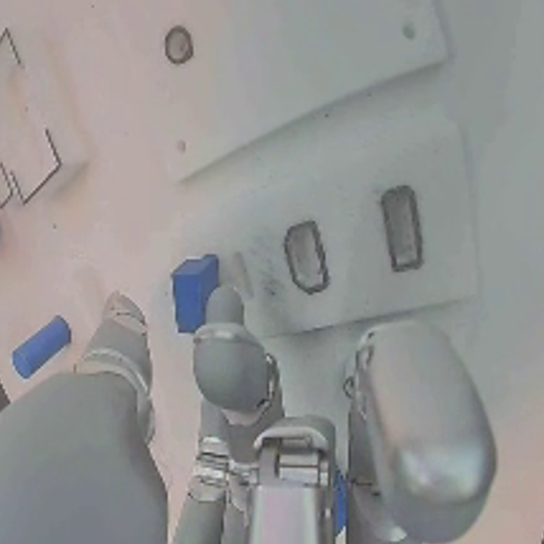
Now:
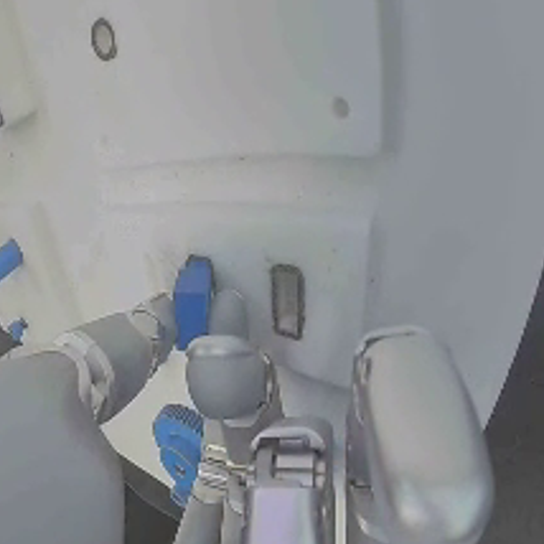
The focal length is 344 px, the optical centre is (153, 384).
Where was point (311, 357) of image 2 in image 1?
[431, 281]
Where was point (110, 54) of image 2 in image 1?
[185, 57]
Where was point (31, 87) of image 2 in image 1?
[84, 133]
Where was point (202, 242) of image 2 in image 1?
[302, 207]
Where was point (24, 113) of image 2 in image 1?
[78, 160]
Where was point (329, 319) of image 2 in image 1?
[442, 227]
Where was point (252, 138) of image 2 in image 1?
[341, 82]
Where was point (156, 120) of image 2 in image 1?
[240, 102]
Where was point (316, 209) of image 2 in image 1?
[406, 130]
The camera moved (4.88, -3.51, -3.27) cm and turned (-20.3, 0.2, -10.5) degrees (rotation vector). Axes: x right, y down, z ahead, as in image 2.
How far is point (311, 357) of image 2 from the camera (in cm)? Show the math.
In image 1: (431, 281)
Lens distortion: too large to triangulate
Estimated depth ≈ 11.7 cm
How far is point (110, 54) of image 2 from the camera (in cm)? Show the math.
In image 1: (185, 57)
Lens distortion: too large to triangulate
Estimated depth ≈ 10.2 cm
